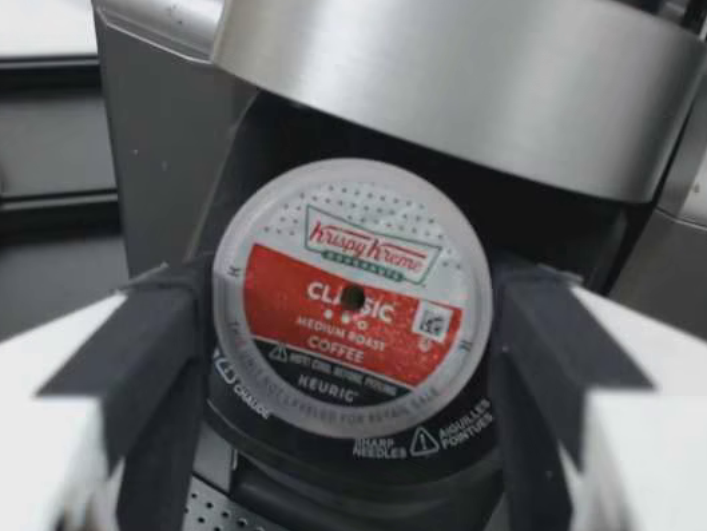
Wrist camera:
Input: Is the surface at (449,70) further away from the camera than the surface at (153,300)?
Output: yep
Input: Which one is more in the foreground, the surface at (604,111) or the surface at (285,401)?
Output: the surface at (285,401)
Input: Compared with the surface at (279,51), is the surface at (688,224) closer to the camera?
Output: nope
